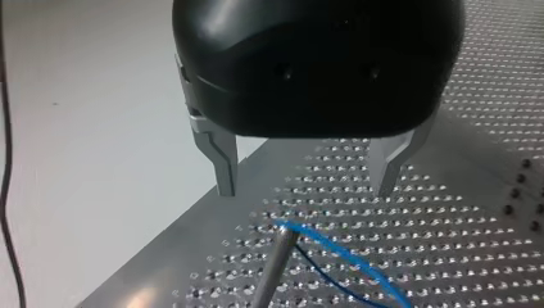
Give the 3D distance separating pixel x=108, y=243 and the thin upright post at x=273, y=266. Answer: 0.187 metres or so.
What's the length of the vector from pixel x=109, y=22 to pixel x=510, y=182? Answer: About 0.553 metres apart.
Depth ordering question: the thin upright post at x=273, y=266 in front of pixel x=294, y=256 relative to the camera? Answer: Yep.
